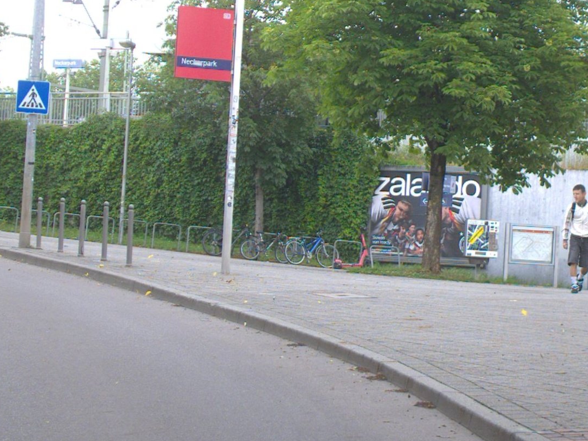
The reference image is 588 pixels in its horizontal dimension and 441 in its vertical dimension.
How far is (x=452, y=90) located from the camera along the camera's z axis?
37.5 m

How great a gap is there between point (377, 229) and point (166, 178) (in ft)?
25.2

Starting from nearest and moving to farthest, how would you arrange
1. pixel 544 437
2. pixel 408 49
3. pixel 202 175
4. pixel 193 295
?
pixel 544 437, pixel 193 295, pixel 408 49, pixel 202 175

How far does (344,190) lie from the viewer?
184ft

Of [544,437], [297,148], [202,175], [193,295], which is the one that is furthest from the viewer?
[202,175]

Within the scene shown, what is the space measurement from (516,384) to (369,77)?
23057 millimetres

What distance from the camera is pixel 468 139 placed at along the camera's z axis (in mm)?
37068

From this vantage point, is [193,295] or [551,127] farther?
[551,127]

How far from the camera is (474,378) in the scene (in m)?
13.6

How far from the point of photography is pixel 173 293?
22863 mm

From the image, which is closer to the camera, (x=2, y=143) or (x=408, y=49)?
(x=408, y=49)

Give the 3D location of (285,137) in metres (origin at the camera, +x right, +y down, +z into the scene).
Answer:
(-0.26, -2.42, 54.84)

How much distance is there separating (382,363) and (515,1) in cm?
2428

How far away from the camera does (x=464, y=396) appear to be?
490 inches

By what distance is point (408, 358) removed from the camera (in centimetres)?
1482

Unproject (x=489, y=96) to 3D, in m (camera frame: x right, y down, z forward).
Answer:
(3.82, -2.42, 36.57)

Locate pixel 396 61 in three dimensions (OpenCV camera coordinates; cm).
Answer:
(200, -309, 3641)

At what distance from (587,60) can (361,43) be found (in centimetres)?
483

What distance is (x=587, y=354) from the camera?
51.0 feet

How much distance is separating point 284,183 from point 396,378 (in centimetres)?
4220

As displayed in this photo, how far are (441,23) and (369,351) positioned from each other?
21.4 m

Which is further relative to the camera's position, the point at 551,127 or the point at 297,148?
the point at 297,148

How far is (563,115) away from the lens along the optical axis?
1508 inches
